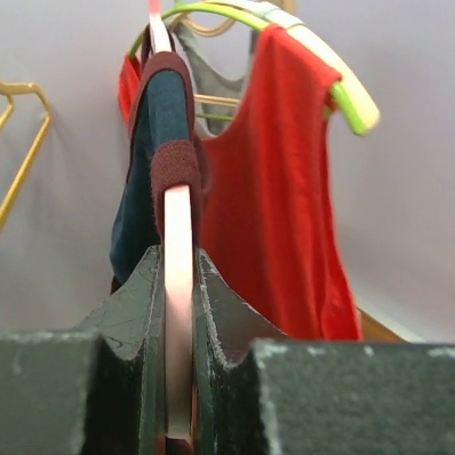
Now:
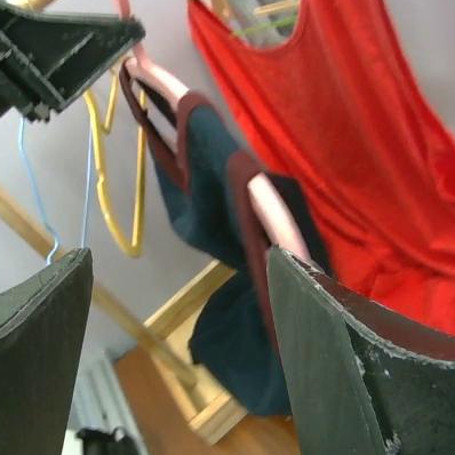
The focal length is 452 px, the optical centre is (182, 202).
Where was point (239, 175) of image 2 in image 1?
moved
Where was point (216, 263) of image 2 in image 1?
hidden
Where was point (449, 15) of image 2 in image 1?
[367, 168]
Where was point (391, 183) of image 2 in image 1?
[277, 323]
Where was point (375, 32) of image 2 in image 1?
[309, 164]
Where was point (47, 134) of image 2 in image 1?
out of view
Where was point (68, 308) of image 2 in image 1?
on the gripper
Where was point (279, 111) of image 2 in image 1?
hidden
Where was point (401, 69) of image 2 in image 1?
[324, 211]
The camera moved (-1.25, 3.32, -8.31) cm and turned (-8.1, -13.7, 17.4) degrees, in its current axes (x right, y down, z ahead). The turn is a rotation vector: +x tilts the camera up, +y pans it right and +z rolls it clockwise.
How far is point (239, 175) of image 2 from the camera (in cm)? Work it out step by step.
Same point in image 1: it moved, so can't triangulate
Estimated depth ~ 20.8 cm
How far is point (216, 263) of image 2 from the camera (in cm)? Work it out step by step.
Same point in image 1: hidden, so can't triangulate
Estimated depth ~ 80.8 cm
